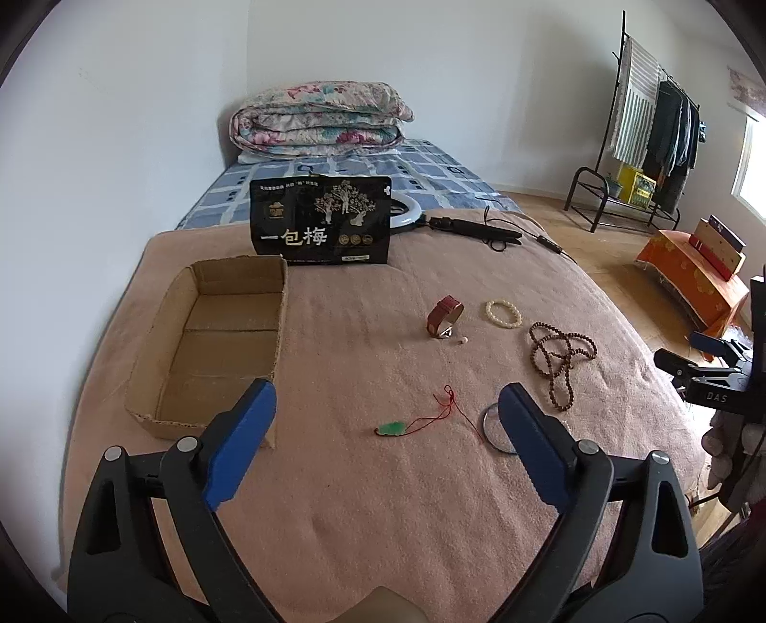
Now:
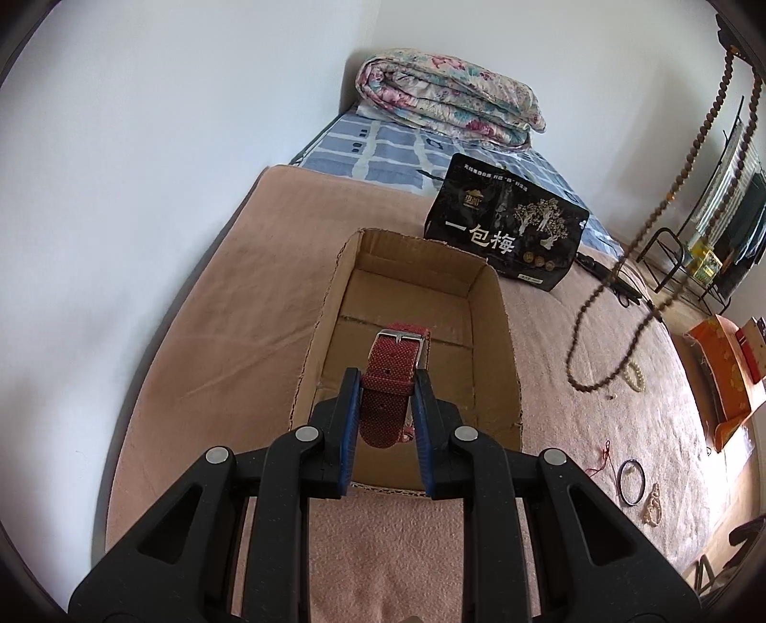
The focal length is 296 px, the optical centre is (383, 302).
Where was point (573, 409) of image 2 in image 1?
[397, 362]
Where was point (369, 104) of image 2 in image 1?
[247, 151]
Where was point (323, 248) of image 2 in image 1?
hidden
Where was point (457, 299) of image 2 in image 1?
[275, 294]
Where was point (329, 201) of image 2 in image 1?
[193, 251]
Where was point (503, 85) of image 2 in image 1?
[358, 91]
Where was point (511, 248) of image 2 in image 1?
[325, 238]
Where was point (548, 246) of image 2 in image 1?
[359, 222]
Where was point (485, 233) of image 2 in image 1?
[295, 234]
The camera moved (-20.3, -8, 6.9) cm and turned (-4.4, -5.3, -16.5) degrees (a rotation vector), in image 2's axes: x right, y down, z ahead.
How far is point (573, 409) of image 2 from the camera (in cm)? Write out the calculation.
Same point in image 1: (397, 362)
Lens distortion: too large to triangulate
Depth by eye ≈ 29.4 cm
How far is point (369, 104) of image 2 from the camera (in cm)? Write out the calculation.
Same point in image 1: (247, 151)
Lens distortion: too large to triangulate
Depth by eye ≈ 89.8 cm
